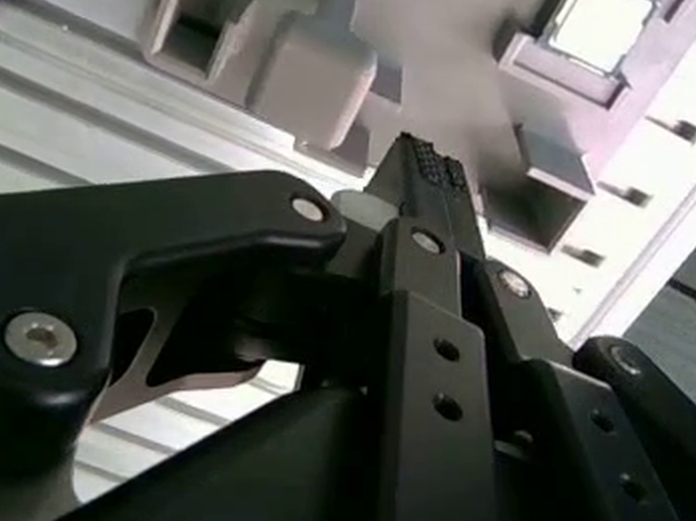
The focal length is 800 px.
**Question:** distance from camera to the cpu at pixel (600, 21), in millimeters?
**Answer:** 321 mm

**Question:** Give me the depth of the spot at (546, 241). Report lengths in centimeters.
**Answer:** 35.7 cm

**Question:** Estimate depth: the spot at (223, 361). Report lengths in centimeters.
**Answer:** 11.1 cm

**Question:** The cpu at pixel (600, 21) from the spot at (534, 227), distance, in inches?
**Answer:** 3.8 in

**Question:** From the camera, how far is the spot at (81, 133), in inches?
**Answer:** 15.2 in

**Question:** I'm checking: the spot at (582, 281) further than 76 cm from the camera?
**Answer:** no

